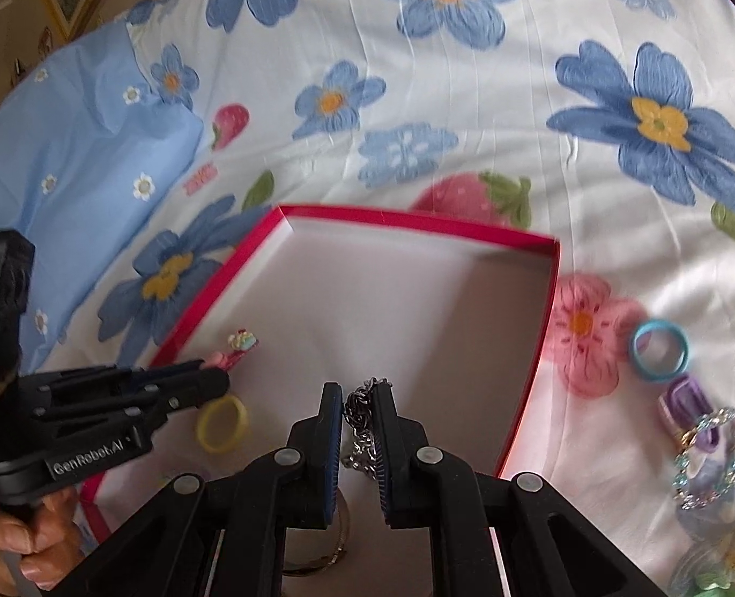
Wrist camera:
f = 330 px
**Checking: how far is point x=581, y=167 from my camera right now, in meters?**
0.222 m

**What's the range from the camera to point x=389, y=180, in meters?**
0.305 m

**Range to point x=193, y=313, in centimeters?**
20.8 cm

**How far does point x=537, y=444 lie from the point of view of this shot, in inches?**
5.0 in

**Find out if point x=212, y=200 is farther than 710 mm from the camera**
no

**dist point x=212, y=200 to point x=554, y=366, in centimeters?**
45.9 cm

